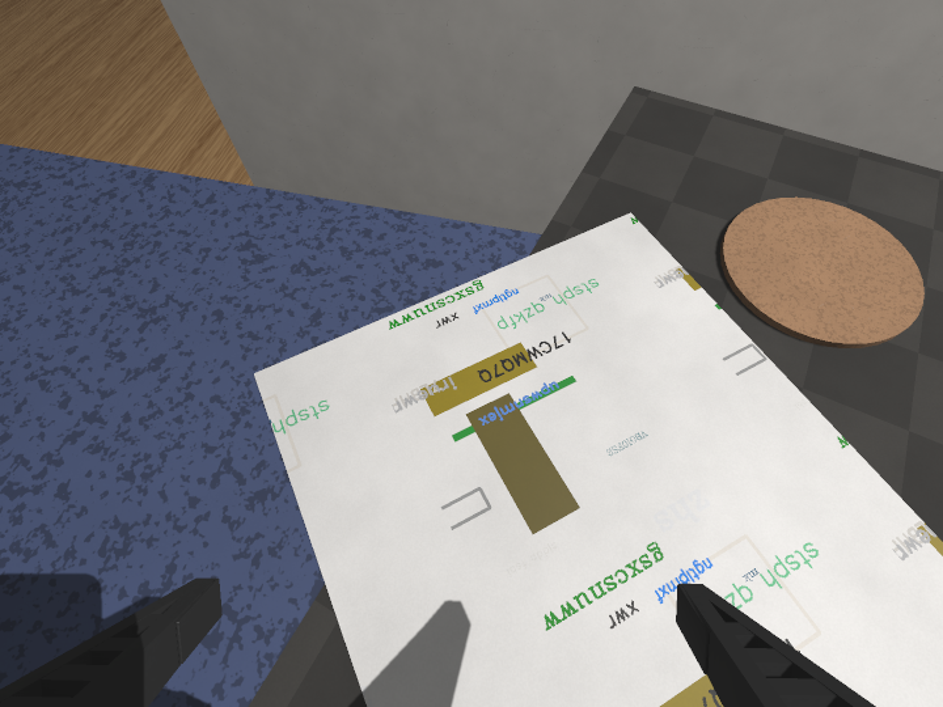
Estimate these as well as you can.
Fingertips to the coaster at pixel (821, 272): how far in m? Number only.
0.243

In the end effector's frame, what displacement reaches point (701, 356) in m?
right 0.105, then up 0.036, then forward 0.129

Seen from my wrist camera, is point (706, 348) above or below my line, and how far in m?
up 0.039

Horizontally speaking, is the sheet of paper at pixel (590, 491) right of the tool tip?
Yes

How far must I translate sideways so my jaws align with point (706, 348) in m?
right 0.108

